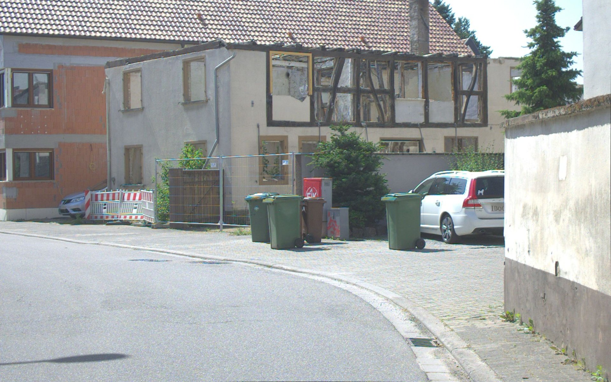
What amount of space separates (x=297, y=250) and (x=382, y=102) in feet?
58.5

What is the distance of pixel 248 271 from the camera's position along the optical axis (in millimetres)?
17662

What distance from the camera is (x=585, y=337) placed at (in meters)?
8.18

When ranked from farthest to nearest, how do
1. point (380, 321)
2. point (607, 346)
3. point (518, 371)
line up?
1. point (380, 321)
2. point (518, 371)
3. point (607, 346)

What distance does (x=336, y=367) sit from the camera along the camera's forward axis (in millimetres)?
8624

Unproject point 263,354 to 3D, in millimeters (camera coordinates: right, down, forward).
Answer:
(-338, 1410, 9248)

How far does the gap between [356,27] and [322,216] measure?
26.9 m

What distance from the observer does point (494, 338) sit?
9.87 m

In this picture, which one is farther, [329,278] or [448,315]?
[329,278]

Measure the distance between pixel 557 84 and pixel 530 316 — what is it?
18.6 meters

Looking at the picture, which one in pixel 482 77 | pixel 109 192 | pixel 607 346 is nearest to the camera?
pixel 607 346

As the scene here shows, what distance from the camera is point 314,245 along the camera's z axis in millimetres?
22668

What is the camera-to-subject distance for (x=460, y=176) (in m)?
23.0

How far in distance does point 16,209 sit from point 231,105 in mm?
12649

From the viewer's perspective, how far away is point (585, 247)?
822cm

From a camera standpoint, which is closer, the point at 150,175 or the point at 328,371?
the point at 328,371

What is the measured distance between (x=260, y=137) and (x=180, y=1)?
1542cm

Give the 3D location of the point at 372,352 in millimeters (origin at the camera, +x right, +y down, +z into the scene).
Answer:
(598, 1425, 9456)

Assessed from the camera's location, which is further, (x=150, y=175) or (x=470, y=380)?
(x=150, y=175)

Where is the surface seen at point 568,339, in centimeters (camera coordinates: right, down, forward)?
(212, 121, 872)

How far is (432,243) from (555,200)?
1179 centimetres

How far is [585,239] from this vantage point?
816cm

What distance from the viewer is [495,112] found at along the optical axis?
124ft
